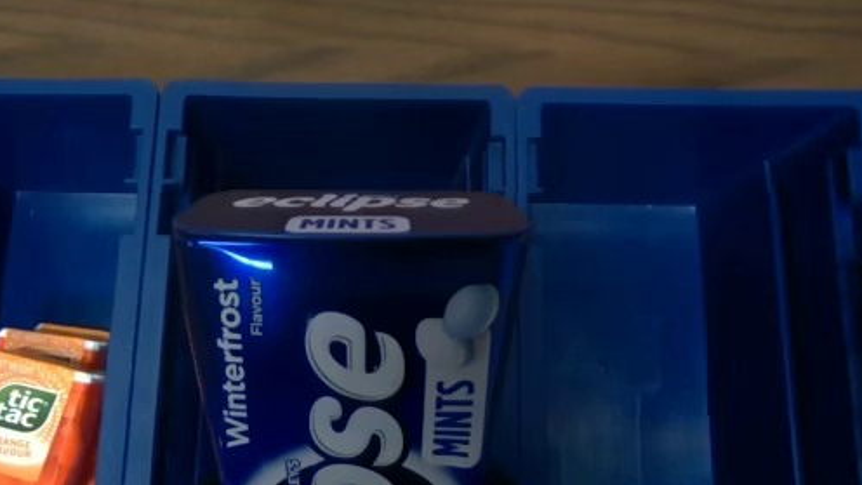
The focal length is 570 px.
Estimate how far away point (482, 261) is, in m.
0.058
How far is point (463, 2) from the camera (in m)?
0.252
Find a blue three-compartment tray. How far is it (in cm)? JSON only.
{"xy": [162, 127], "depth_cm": 15.7}
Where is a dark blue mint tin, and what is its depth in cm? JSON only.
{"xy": [346, 388], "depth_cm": 6.2}
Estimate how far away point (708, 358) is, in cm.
21.7
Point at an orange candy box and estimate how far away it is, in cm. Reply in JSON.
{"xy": [14, 449], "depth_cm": 17.4}
